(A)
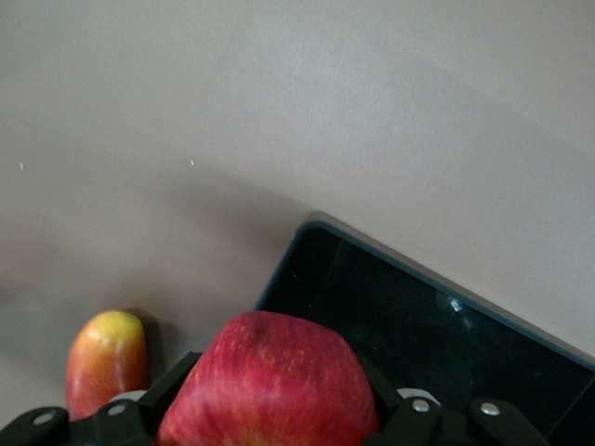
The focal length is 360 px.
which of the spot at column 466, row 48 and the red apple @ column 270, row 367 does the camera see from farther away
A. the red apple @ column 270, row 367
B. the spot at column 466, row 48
B. the spot at column 466, row 48
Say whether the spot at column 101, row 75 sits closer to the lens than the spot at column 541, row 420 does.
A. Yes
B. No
A. Yes
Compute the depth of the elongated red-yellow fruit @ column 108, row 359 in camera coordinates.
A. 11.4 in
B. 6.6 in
A. 11.4 in
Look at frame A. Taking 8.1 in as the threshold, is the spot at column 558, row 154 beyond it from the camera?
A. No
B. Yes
B. Yes
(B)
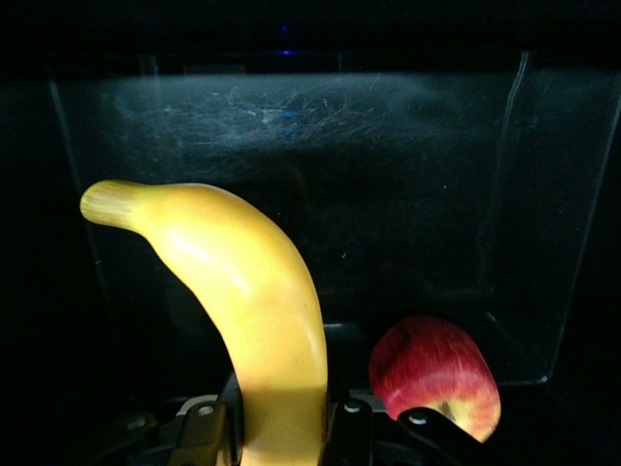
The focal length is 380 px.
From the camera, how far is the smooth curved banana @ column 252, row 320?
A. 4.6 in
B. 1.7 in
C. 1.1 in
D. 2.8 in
A. 4.6 in
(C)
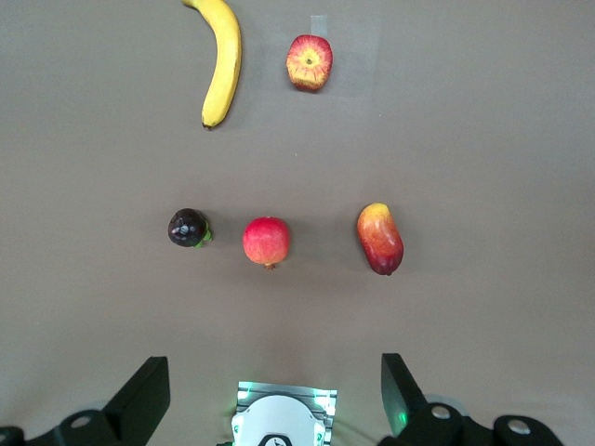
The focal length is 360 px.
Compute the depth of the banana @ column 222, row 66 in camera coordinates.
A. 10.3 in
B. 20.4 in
B. 20.4 in
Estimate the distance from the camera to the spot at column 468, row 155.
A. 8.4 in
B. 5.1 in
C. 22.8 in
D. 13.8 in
C. 22.8 in
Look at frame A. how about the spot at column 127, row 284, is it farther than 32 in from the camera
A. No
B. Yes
A. No
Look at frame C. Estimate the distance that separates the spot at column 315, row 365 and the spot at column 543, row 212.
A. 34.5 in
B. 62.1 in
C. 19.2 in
C. 19.2 in
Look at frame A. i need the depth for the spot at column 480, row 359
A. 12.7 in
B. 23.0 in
A. 12.7 in
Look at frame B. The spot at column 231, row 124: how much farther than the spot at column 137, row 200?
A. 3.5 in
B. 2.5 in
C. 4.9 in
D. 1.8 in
B. 2.5 in
